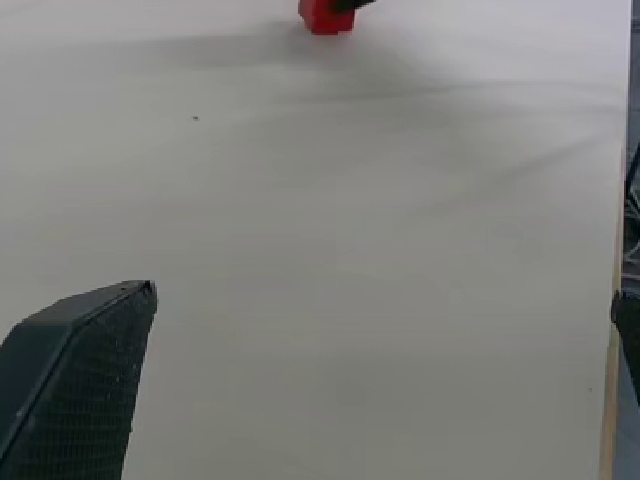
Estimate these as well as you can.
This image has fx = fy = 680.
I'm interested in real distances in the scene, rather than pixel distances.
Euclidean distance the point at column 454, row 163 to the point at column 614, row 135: 108 millimeters
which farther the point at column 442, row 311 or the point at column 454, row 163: the point at column 454, row 163
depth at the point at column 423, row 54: 448 millimeters
